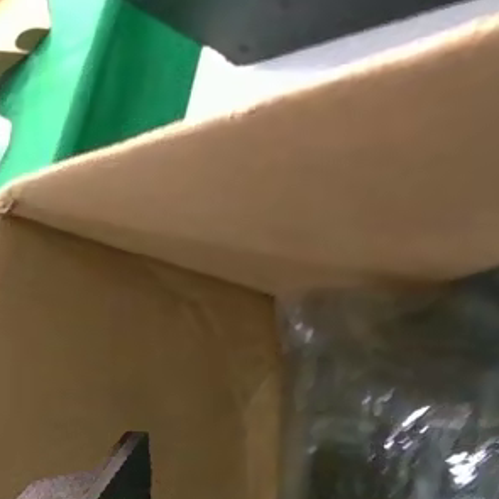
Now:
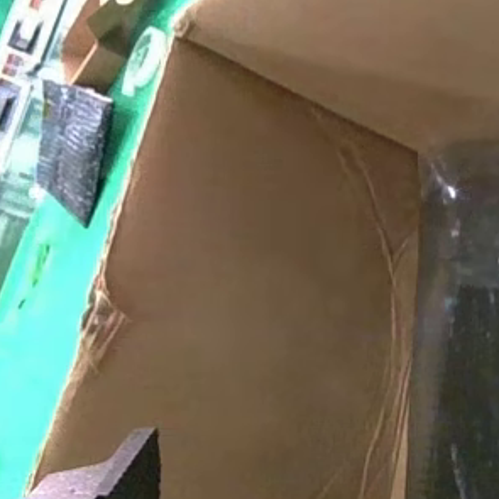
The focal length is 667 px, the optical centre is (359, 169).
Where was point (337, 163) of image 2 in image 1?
[184, 320]
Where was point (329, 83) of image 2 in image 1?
[170, 247]
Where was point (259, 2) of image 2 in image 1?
[87, 190]
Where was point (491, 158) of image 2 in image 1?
[341, 306]
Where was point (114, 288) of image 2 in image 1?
out of view
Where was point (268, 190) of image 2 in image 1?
[108, 363]
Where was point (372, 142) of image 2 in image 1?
[222, 292]
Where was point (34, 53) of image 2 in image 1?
out of view
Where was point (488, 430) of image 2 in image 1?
out of view
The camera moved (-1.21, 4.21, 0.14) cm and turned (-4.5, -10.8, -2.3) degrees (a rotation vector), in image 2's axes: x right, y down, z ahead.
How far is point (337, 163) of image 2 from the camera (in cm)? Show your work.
Match in image 1: (184, 320)
Lens distortion: small
Corrected for the turn = (184, 320) rotated by (4.5, 10.8, 2.3) degrees = (310, 258)
Parallax in y = 258 - 163 = 95 px
Pixels from centre = 258 - 169 = 89 px
Depth = (focal length * move down - pixels from centre * move ahead) / parallax = (667 * 4.21 - 89 * 0.14) / 95 = (2808.07 - 12.46) / 95 = 2795.61 / 95 = 29.4 cm
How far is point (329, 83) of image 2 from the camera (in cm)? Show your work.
Match in image 1: (170, 247)
Lens distortion: small
Corrected for the turn = (170, 247) rotated by (4.5, 10.8, 2.3) degrees = (299, 188)
Parallax in y = 188 - 83 = 105 px
Pixels from centre = 188 - 169 = 19 px
Depth = (focal length * move down - pixels from centre * move ahead) / parallax = (667 * 4.21 - 19 * 0.14) / 105 = (2808.07 - 2.66) / 105 = 2805.41 / 105 = 26.7 cm
